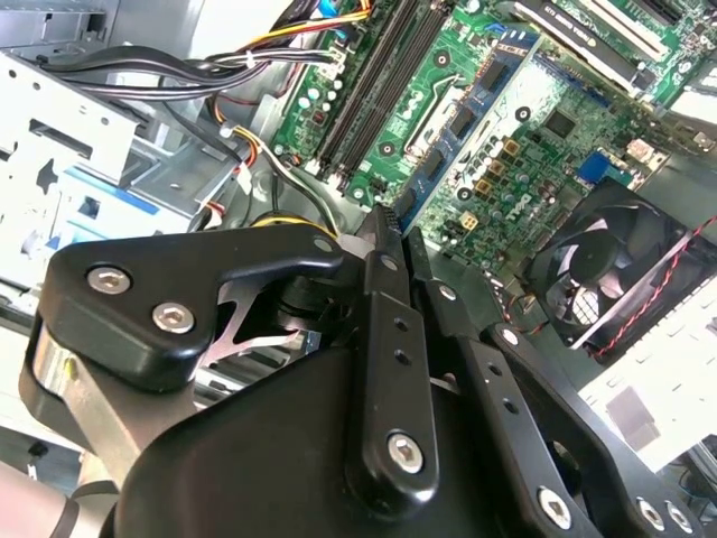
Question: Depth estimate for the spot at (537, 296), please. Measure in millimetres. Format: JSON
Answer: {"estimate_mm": 325}

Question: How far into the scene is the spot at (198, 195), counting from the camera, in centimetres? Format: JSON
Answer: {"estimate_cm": 23.8}

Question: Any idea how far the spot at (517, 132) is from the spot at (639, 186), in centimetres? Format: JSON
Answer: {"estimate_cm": 9.7}

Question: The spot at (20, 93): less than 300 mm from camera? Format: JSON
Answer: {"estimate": true}

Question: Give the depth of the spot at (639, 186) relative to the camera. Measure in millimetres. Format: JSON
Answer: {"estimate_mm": 324}

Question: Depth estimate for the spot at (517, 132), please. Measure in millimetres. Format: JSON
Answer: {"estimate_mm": 340}

